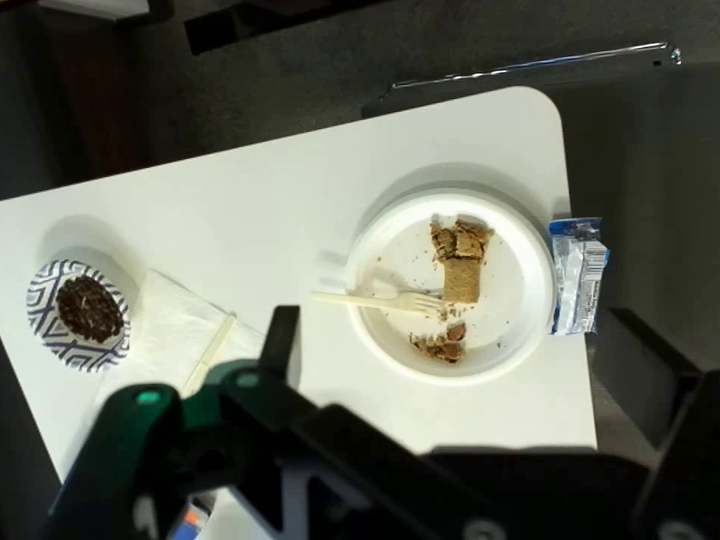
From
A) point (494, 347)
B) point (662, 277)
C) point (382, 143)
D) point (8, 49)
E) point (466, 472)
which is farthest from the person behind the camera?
point (8, 49)

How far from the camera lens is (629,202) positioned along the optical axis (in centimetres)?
82.4

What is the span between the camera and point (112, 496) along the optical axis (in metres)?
0.081

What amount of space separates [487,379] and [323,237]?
0.798 ft

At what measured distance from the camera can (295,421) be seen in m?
0.094

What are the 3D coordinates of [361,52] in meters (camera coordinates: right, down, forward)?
(0.003, -0.503, 1.276)

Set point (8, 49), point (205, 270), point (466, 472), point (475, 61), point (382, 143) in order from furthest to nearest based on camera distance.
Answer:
1. point (475, 61)
2. point (8, 49)
3. point (205, 270)
4. point (382, 143)
5. point (466, 472)

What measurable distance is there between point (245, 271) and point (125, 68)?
3.079 ft

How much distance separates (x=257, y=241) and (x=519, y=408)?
0.359 meters

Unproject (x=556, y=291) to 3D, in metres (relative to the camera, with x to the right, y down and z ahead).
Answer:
(0.201, 0.022, 0.570)

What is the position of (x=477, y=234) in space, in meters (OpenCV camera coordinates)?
(0.121, -0.037, 0.575)

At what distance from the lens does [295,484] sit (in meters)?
0.095

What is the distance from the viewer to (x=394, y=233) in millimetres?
600

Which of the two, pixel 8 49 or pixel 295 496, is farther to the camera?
pixel 8 49

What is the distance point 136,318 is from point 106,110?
69.6 centimetres

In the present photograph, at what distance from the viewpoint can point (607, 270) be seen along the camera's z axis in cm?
86.5

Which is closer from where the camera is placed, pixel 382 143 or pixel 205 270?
pixel 382 143

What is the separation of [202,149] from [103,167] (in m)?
0.343

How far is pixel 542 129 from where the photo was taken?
0.542 metres

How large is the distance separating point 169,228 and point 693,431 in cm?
63.6

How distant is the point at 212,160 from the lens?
620 mm

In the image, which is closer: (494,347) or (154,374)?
(494,347)

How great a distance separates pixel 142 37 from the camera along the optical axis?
1349 millimetres
